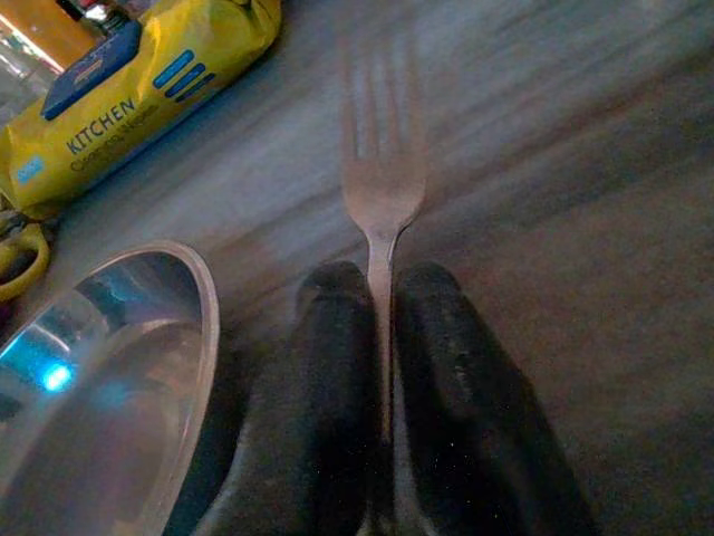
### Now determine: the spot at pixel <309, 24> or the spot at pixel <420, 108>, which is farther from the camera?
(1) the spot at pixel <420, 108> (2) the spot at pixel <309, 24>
2

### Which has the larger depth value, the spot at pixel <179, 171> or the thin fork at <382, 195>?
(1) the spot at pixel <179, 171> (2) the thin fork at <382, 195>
1

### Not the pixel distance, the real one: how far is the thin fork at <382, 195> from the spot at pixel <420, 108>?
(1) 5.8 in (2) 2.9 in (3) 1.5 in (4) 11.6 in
3

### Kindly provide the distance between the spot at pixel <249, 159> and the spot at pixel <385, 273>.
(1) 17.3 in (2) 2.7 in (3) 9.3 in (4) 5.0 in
4

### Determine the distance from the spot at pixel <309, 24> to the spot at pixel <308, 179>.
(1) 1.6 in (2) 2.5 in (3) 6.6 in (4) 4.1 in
3

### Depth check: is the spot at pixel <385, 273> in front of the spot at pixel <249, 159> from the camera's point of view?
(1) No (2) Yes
2

